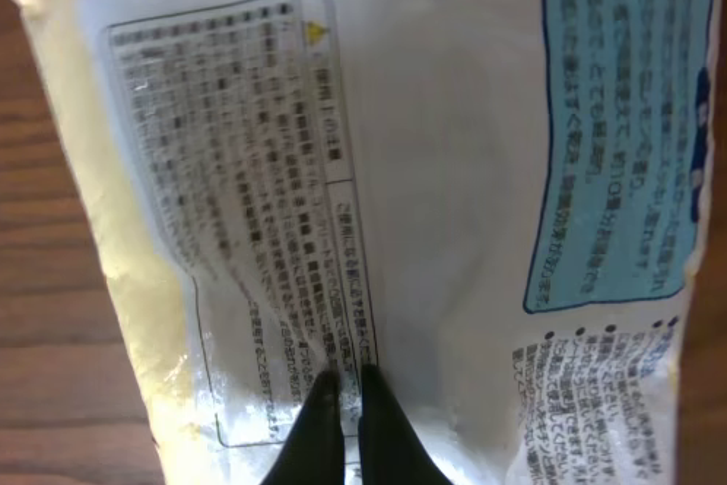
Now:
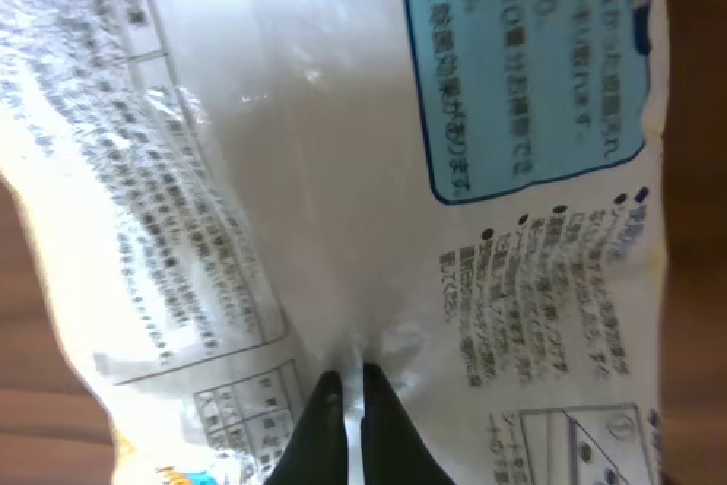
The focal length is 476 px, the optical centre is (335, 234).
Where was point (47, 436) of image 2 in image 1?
[16, 473]
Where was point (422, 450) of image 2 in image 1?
on the gripper
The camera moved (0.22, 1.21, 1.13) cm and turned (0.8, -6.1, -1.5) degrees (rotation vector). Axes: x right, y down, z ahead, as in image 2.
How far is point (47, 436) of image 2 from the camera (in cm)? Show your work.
Same point in image 1: (16, 473)
Lens distortion: small
Corrected for the turn = (16, 473) rotated by (-0.8, 6.1, 1.5) degrees = (77, 459)
Parallax in x = 77 - 47 = 30 px
Pixels from centre = 77 - 335 = -258 px
Depth = (focal length * move right - pixels from centre * move ahead) / parallax = (476 * 0.22 - (-258) * 1.13) / 30 = (104.72 - (-291.54)) / 30 = 396.26 / 30 = 13.2 cm
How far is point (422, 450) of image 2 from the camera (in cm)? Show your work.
Same point in image 1: it moves with the camera, so can't triangulate
Depth ≈ 6.2 cm
